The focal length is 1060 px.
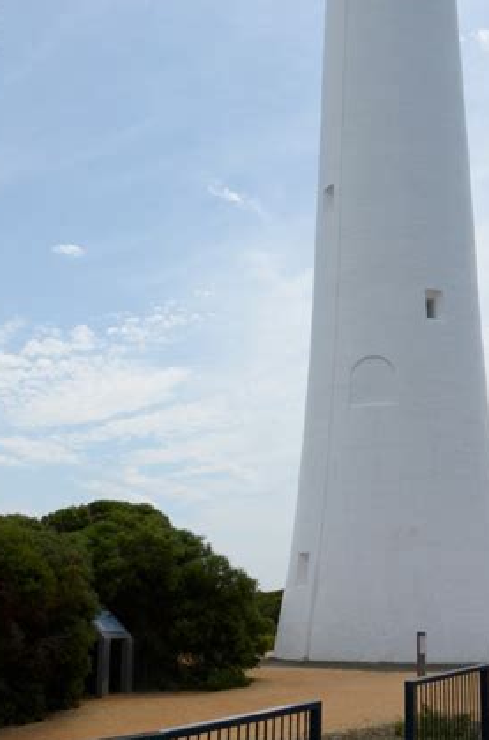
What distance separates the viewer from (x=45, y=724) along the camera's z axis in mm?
16523

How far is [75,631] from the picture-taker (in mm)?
17684

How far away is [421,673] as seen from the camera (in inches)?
750

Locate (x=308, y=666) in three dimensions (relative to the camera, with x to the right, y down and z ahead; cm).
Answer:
(132, 605, 2240)

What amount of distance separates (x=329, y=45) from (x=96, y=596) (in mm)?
14248

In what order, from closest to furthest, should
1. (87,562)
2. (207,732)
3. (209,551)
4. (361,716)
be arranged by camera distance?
(207,732) → (361,716) → (87,562) → (209,551)

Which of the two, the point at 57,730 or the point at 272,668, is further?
the point at 272,668

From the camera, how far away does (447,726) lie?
432 inches

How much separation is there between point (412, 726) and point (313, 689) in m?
9.18

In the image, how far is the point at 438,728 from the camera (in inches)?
425

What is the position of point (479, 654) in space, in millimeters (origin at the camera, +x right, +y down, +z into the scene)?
(4724, 5676, 21763)

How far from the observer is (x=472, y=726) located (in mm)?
11499

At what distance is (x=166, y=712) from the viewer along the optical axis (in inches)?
671

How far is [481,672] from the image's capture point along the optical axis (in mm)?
11638

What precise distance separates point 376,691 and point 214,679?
12.9 feet

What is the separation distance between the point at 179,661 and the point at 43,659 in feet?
16.3

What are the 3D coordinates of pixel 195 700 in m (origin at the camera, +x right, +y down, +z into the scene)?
(-0.83, 5.58, 18.66)

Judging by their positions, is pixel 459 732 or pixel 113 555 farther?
pixel 113 555

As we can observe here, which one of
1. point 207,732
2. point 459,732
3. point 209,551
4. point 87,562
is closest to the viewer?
point 207,732

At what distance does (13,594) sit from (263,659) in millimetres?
9452

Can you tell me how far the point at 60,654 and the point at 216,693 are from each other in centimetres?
365

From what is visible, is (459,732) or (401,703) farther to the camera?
(401,703)

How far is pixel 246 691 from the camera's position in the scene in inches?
764
